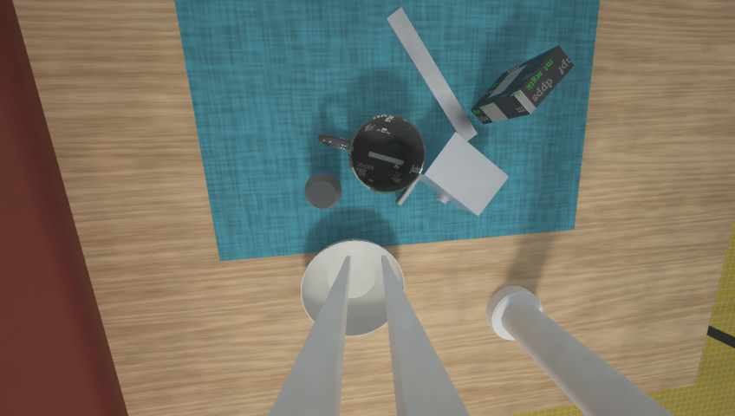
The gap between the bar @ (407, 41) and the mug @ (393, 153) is 7.3 cm.
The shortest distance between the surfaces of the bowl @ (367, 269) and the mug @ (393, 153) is 7.1 cm.
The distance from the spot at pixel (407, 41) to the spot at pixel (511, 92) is 14.9 cm.
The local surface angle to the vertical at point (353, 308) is 52°.
